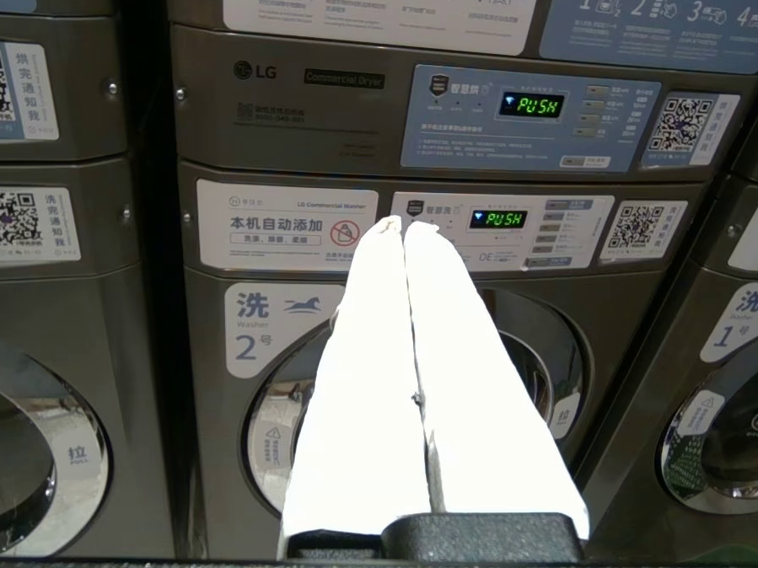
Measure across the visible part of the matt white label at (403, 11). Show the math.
Physical size ~ 28.5 cm
Opposite edges: (223, 11), (533, 11)
Size in pixels = 533 - 223 = 310 px
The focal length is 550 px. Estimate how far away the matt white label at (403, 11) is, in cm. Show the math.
Distance from the camera = focal length * physical size / size in pixels = 550 * 28.5 / 310 = 50.6 cm
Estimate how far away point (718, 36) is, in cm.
57.1
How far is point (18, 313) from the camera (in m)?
0.62
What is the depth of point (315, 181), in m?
0.58
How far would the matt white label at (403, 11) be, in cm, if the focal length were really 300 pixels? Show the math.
Distance from the camera = focal length * physical size / size in pixels = 300 * 28.5 / 310 = 27.6 cm
